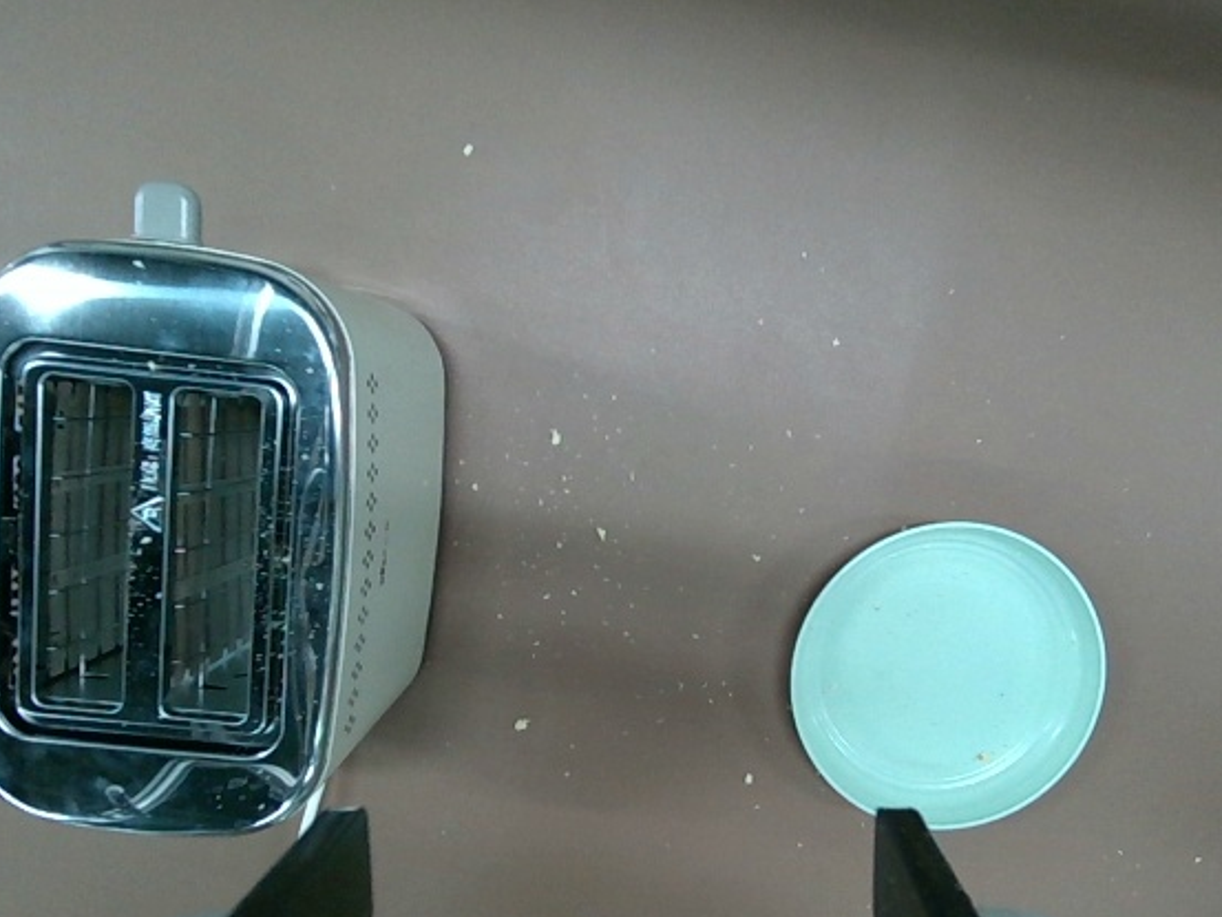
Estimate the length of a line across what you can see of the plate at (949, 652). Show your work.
True span ≈ 19.9 cm
Edges: (800, 635), (1098, 710)
Span in the image = √((1098 − 800)² + (710 − 635)²) = 307 px
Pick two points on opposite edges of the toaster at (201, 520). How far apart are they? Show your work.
True span ≈ 24.3 cm
Edges: (191, 831), (211, 250)
Span in the image = √((211 − 191)² + (831 − 250)²) = 581 px
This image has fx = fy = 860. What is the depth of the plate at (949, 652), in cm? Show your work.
Depth = focal length × true span ÷ span in the image = 860 × 19.9 ÷ 307 = 55.7 cm
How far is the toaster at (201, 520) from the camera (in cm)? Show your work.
Depth = focal length × true span ÷ span in the image = 860 × 24.3 ÷ 581 = 36.0 cm
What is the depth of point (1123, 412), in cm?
53.7
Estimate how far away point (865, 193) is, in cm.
51.6
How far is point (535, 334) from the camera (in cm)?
52.0
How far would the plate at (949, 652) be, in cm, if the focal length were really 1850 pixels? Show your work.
Depth = focal length × true span ÷ span in the image = 1850 × 19.9 ÷ 307 = 119.9 cm
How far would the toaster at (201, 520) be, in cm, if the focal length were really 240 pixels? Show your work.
Depth = focal length × true span ÷ span in the image = 240 × 24.3 ÷ 581 = 10.0 cm
